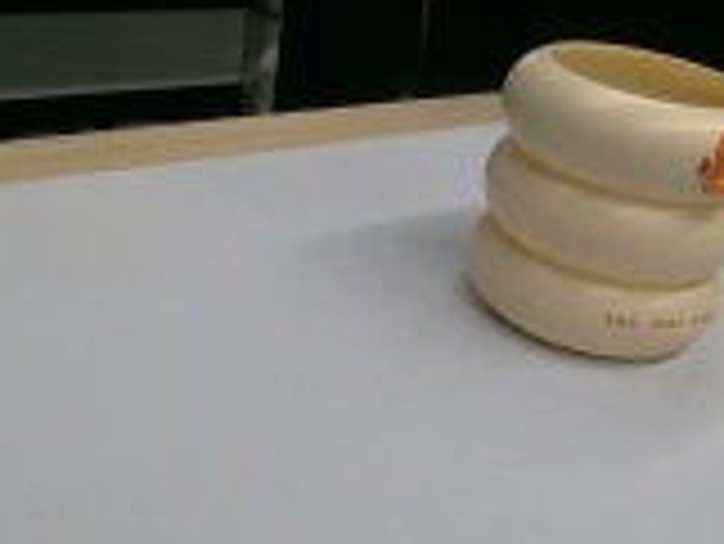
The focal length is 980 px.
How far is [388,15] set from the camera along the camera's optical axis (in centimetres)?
261.6

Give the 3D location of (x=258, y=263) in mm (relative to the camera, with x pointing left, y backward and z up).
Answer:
(42, -402, 3)

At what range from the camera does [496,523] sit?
279 millimetres

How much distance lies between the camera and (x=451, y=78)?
1839 mm

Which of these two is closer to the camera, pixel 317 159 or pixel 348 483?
pixel 348 483

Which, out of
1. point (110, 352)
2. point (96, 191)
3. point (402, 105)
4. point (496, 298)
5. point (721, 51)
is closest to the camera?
point (110, 352)

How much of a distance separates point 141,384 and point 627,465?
160 millimetres

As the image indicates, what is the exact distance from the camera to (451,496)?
287 mm

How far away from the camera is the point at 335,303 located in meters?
0.381

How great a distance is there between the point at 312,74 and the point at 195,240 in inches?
86.38

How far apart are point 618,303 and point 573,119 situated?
2.73 inches

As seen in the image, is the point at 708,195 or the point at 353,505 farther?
the point at 708,195

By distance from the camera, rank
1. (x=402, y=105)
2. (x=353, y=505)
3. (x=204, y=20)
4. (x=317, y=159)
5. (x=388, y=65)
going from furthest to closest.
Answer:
(x=388, y=65), (x=204, y=20), (x=402, y=105), (x=317, y=159), (x=353, y=505)

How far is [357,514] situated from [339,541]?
0.013 metres

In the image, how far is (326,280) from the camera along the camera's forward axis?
39.7 centimetres

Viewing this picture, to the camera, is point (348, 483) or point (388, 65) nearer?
point (348, 483)

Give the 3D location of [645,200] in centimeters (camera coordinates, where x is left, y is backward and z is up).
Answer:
(-9.8, -34.1, 2.5)

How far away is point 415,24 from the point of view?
2.676m

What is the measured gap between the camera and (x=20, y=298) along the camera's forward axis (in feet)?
1.143

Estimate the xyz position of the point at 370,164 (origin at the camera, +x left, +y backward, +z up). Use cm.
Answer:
(-0.5, -52.2, 5.6)

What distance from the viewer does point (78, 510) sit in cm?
25.7

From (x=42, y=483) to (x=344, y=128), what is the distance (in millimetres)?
399

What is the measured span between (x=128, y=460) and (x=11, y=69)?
5.214 feet
